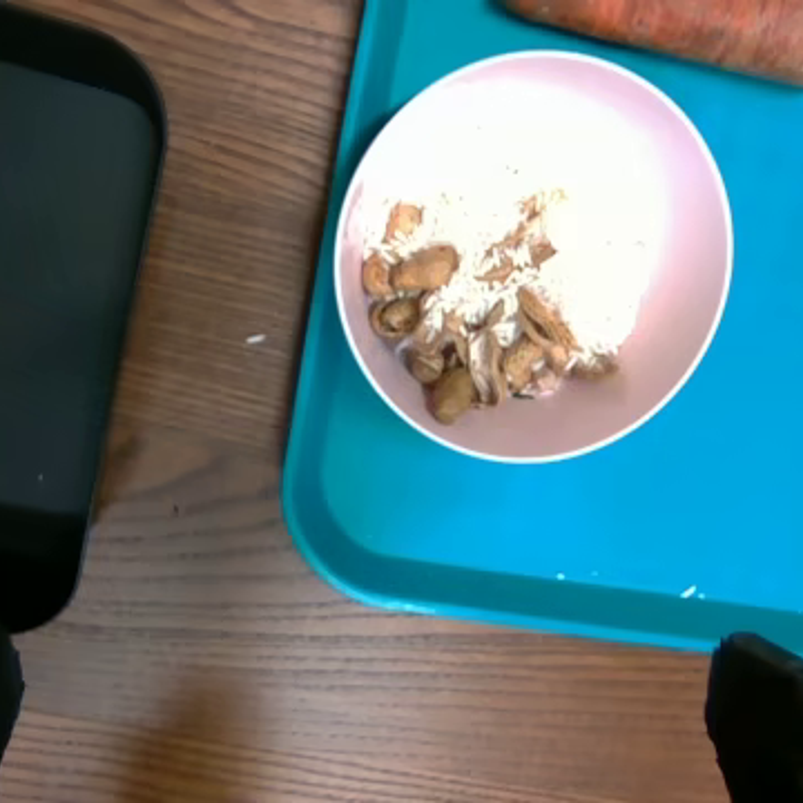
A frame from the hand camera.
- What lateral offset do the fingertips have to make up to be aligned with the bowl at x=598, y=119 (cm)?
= right by 7.1
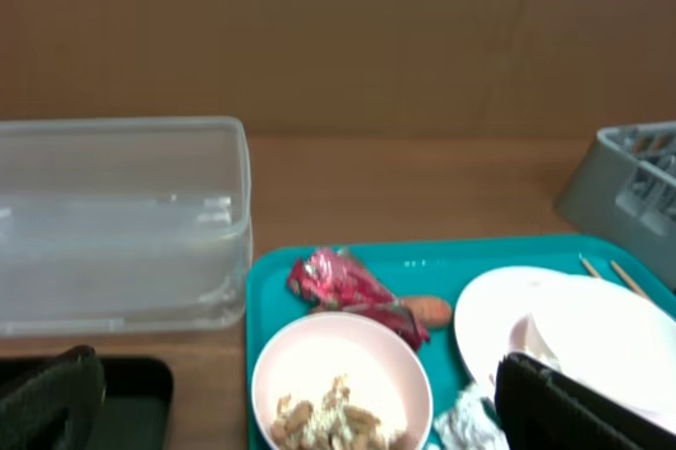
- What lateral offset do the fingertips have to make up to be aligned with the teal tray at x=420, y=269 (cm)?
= right by 12.3
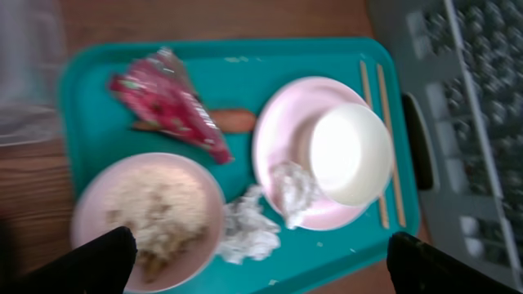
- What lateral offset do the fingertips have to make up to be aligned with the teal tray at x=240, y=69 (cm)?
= left by 2.5
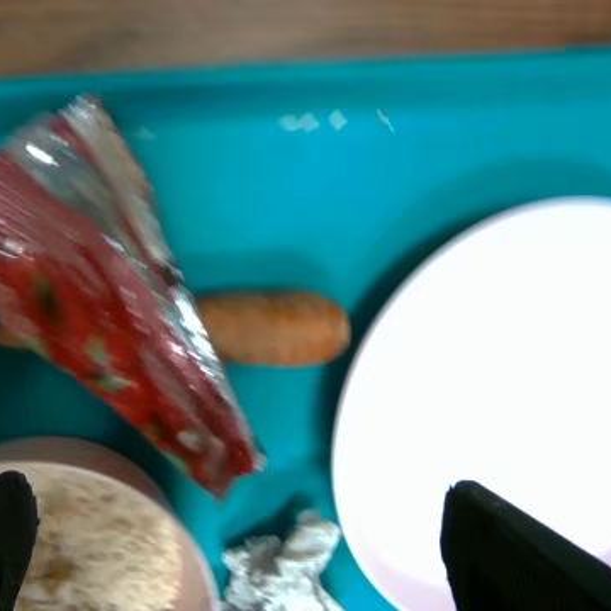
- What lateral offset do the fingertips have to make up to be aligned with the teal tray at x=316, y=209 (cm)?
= right by 2.9
